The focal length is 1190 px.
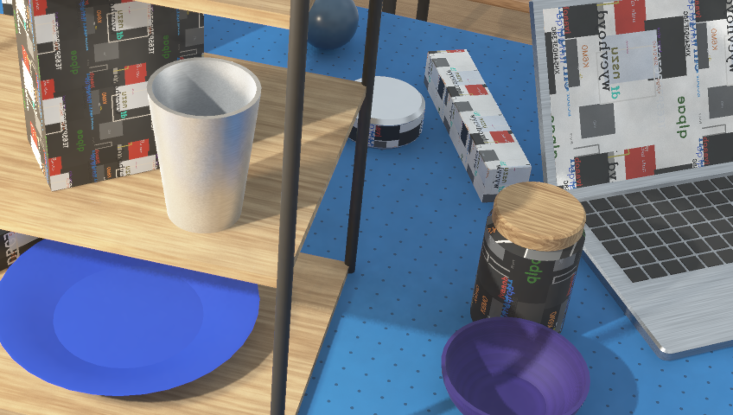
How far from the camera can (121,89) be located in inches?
29.13

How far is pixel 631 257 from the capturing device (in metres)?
1.04

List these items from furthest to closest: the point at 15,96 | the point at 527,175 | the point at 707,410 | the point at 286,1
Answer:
the point at 527,175
the point at 707,410
the point at 15,96
the point at 286,1

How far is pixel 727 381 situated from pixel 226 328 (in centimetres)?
39.7

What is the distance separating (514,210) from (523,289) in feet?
0.20

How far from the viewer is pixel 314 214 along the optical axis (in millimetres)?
774

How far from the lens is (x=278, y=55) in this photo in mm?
1275

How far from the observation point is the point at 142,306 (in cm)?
93.8

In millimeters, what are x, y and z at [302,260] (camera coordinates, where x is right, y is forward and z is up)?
(-54, 1003, -45)

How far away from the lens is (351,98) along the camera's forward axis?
87.8 cm

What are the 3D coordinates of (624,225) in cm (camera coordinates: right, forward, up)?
(23.2, 107.0, -1.6)

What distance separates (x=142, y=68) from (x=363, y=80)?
206 mm

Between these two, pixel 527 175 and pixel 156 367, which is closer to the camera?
pixel 156 367

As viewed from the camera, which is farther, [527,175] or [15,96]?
[527,175]

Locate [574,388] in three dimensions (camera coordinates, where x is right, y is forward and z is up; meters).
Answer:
(0.155, 0.890, -0.135)

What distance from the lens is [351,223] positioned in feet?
3.20

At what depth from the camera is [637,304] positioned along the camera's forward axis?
989 millimetres

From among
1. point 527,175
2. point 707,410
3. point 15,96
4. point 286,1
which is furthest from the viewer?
point 527,175

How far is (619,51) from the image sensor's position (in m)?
1.09

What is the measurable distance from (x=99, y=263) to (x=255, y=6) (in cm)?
42.0

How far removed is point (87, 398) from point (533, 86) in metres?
0.62

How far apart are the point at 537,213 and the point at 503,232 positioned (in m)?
0.03
